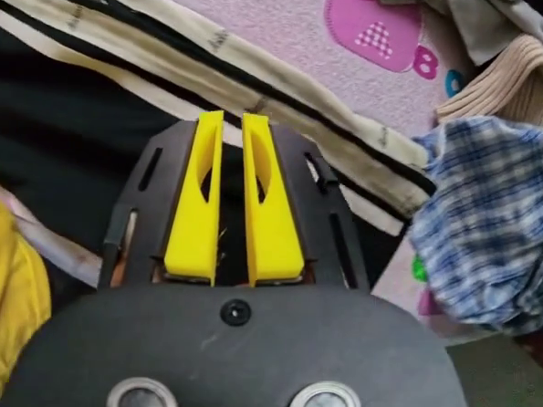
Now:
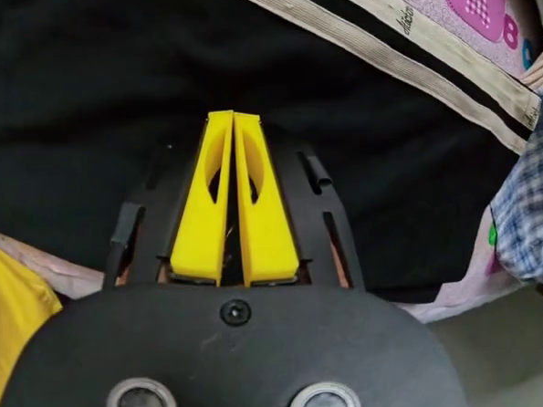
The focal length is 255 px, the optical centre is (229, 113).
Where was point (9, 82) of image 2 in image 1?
[10, 74]
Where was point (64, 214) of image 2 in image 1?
[25, 166]
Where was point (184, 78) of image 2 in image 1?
[103, 84]
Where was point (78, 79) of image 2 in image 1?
[47, 78]
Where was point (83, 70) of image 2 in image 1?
[51, 73]
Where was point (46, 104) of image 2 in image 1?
[28, 91]
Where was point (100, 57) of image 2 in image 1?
[61, 66]
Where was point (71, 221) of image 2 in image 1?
[29, 171]
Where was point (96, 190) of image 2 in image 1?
[47, 150]
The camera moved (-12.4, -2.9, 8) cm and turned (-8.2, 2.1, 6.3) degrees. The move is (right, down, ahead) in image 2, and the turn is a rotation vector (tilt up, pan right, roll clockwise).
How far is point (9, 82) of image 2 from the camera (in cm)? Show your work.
Match in image 1: (10, 74)
Lens distortion: too large to triangulate
Depth ≈ 16.5 cm
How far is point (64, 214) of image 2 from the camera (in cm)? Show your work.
Match in image 1: (25, 166)
Lens distortion: too large to triangulate
Depth ≈ 18.8 cm
